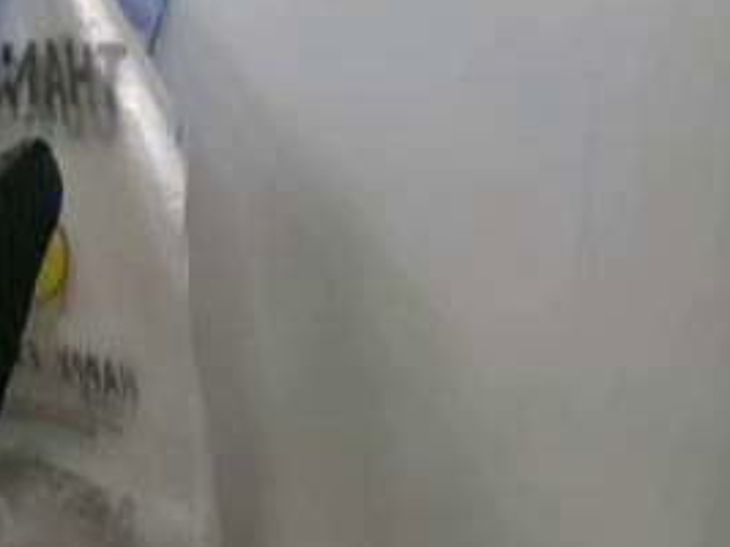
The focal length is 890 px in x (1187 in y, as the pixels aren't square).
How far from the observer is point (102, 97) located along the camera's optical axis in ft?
1.62

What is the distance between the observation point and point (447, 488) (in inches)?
25.19

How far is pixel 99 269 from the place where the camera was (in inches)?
20.83

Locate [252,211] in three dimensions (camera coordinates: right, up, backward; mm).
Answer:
(-76, 31, -594)

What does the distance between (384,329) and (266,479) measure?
0.12 metres

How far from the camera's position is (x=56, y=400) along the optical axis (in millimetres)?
572

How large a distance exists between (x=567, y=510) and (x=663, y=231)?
0.16 meters

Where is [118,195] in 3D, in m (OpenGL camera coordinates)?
(-0.142, 0.034, -0.503)

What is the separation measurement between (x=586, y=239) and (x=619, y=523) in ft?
0.52

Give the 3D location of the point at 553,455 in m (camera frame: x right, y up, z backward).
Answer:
(0.130, -0.094, -0.634)

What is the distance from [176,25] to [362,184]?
14.5cm

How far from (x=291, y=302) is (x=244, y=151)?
8.4 centimetres

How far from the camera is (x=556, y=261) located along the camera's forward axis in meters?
0.60

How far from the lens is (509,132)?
581 mm

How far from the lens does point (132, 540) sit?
0.54 m

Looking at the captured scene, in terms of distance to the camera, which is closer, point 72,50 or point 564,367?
point 72,50

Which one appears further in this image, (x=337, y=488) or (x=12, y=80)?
(x=337, y=488)

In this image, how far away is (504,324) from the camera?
611 mm

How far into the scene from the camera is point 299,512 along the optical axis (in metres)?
0.64

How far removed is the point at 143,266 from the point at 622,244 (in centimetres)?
31.2
